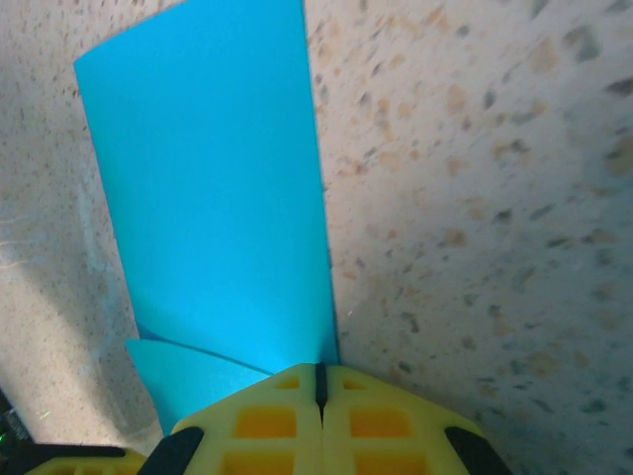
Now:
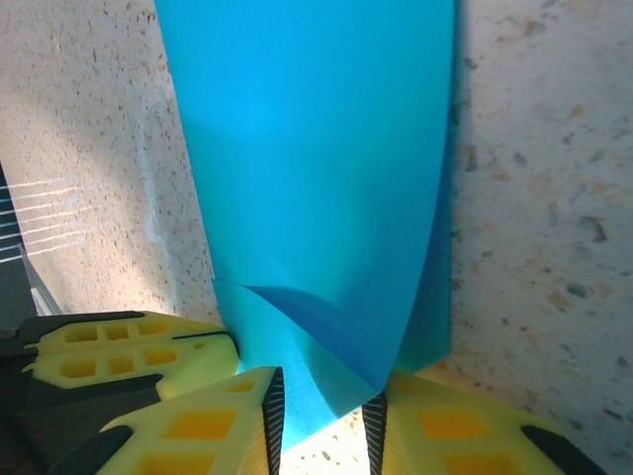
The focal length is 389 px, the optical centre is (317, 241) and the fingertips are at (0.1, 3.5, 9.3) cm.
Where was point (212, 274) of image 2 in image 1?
[134, 327]
